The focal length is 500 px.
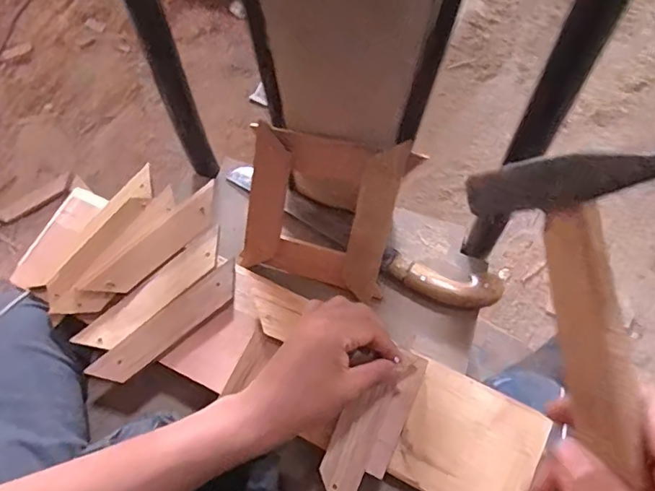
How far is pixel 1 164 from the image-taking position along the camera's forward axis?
1.137 m

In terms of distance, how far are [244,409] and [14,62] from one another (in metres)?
1.278

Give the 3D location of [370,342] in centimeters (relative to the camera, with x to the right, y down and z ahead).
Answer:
(3.5, 7.9, 40.7)

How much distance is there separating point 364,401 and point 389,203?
0.183 meters

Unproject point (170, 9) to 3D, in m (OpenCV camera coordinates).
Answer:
(-0.382, -0.573, 1.214)

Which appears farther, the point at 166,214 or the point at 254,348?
the point at 166,214

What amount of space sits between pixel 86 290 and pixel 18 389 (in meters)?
0.103

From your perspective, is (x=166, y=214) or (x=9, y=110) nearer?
(x=166, y=214)

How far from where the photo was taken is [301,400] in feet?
1.237

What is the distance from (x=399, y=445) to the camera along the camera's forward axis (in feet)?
1.501

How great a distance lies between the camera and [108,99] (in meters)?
1.191

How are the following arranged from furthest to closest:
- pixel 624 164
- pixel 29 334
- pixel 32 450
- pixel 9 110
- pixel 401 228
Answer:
1. pixel 9 110
2. pixel 401 228
3. pixel 29 334
4. pixel 32 450
5. pixel 624 164

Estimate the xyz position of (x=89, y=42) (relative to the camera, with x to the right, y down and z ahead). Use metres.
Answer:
(-0.579, -0.495, 1.215)

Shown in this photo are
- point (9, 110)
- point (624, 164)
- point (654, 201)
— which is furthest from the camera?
point (9, 110)

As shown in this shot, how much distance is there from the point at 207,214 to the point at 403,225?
0.712 ft

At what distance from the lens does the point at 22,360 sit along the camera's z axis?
0.451 metres

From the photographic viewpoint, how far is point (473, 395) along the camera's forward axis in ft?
1.554

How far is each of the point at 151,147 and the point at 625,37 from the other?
114.5 cm

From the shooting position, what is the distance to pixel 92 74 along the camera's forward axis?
47.68 inches

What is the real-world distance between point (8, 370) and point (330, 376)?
290mm

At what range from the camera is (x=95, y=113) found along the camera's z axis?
1.194 m

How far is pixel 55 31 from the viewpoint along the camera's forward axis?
1245 mm

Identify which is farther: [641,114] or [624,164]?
[641,114]
